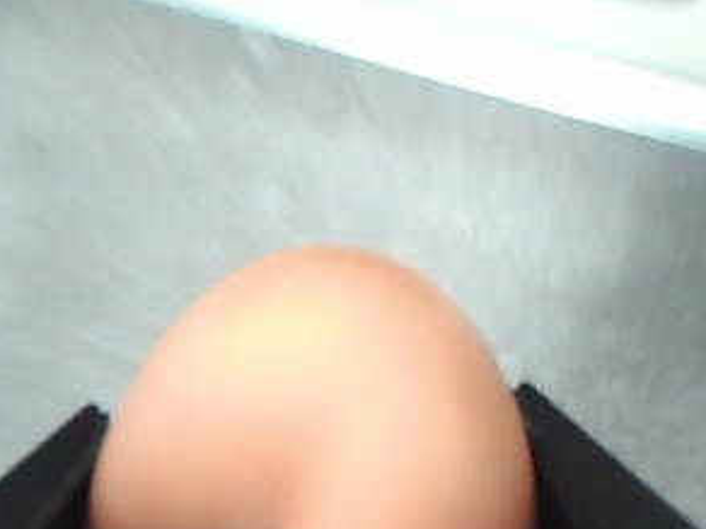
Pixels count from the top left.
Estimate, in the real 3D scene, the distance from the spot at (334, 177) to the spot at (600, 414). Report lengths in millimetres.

86

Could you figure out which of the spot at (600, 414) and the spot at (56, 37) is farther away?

spot at (56, 37)

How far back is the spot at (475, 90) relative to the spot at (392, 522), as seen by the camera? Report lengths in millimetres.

191

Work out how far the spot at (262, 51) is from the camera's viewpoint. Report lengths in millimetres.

290

